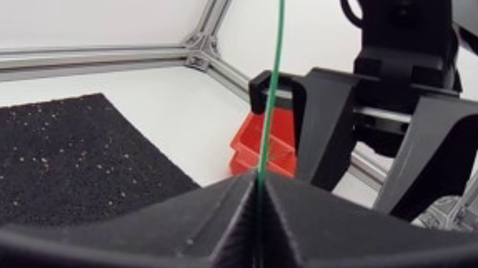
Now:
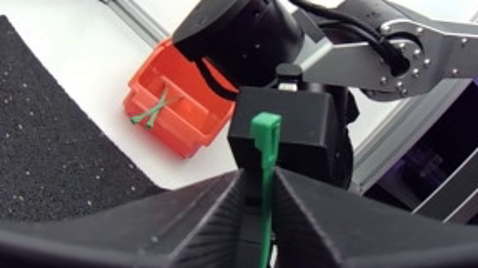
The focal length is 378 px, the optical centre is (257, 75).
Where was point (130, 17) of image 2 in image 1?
[230, 81]
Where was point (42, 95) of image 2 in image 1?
[144, 164]
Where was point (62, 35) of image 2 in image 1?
[162, 106]
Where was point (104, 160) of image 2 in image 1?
hidden
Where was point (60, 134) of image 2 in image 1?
[164, 198]
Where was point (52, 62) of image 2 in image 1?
[153, 132]
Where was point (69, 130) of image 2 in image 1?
[173, 194]
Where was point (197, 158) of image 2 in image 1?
hidden
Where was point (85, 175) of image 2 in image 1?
hidden
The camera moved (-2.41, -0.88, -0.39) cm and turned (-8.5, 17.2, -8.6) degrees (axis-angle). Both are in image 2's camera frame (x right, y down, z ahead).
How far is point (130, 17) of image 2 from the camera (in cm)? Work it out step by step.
Match in image 1: (230, 81)
Lens distortion: too large to triangulate
Depth ≈ 82.5 cm
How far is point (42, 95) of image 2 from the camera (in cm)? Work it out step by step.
Match in image 1: (144, 164)
Lens distortion: too large to triangulate
Depth ≈ 42.7 cm
